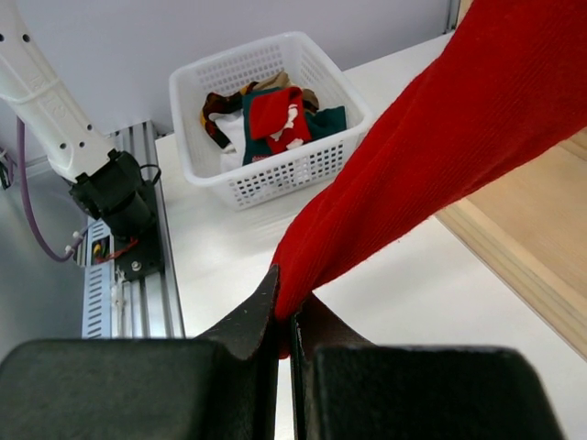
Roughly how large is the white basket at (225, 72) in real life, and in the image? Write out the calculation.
Physical size ≈ 26.4 cm
Edge pixels: (178, 149), (353, 87)
Apparent size = √((353 - 178)² + (149 - 87)²) = 186 px
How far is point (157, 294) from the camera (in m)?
0.480
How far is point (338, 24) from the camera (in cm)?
75.7
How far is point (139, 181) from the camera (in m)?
0.491
